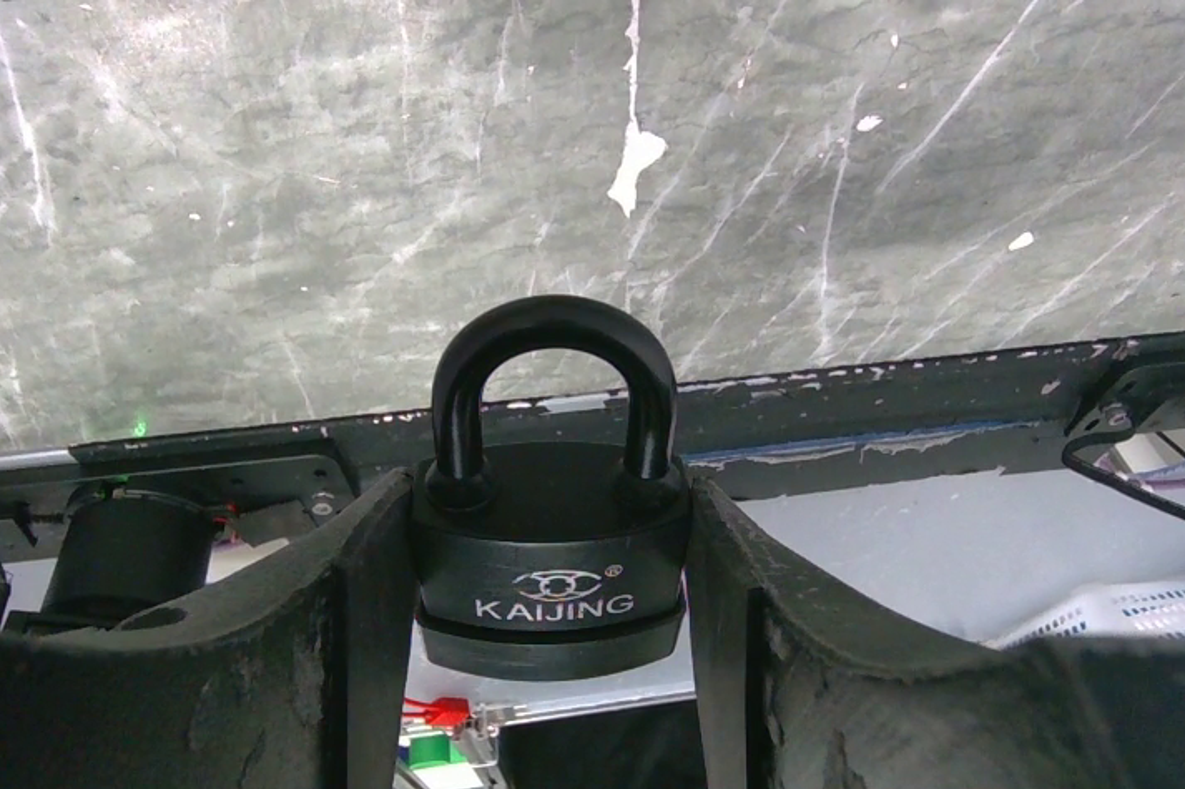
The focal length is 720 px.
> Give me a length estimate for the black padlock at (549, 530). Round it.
Approx. 7 centimeters
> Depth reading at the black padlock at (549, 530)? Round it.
Approx. 12 centimeters
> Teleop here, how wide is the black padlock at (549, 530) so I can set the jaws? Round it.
Approx. 5 centimeters
